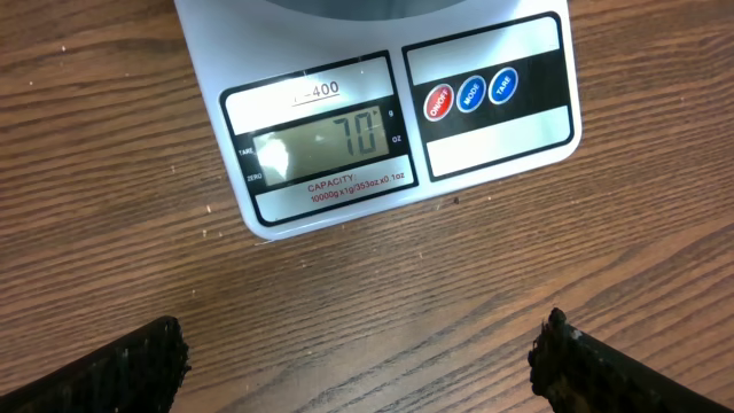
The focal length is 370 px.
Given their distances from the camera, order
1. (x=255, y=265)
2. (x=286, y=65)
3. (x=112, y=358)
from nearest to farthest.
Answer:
(x=112, y=358) → (x=286, y=65) → (x=255, y=265)

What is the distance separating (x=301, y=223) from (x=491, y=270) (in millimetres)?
94

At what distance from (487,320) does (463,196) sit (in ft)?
0.20

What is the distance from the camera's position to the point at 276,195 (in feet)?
0.49

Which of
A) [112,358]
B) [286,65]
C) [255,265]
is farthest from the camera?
[255,265]

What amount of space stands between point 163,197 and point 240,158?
4.4 cm

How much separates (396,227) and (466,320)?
0.06 meters

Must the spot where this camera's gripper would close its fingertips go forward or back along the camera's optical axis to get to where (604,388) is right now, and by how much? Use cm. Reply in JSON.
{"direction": "back", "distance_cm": 2.2}

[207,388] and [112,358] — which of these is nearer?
[112,358]

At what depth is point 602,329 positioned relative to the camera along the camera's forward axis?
0.19 m

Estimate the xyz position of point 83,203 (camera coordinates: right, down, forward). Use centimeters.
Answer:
(-12.2, -0.2, 15.8)

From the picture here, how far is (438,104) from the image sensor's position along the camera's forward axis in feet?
0.50

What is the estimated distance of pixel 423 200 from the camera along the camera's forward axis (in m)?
0.17

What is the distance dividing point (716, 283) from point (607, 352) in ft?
0.59

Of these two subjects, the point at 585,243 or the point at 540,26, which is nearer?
the point at 540,26

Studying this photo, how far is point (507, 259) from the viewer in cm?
18.0

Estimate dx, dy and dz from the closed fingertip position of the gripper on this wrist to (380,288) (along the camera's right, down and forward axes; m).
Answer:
(0.006, 0.004, 0.079)

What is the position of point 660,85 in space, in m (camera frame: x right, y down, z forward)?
(0.144, -0.061, 0.183)

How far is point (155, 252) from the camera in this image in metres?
0.16

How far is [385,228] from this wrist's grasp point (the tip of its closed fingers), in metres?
0.08

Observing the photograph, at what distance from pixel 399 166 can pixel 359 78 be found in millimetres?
39

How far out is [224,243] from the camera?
6.51 inches

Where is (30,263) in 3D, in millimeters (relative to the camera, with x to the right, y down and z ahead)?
(-144, 24, 157)

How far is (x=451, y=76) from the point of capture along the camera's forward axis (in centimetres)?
15.1

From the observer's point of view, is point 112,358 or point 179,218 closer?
point 112,358

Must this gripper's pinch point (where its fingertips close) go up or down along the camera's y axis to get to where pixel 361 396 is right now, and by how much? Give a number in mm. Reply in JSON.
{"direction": "down", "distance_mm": 56}

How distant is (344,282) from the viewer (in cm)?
17.2
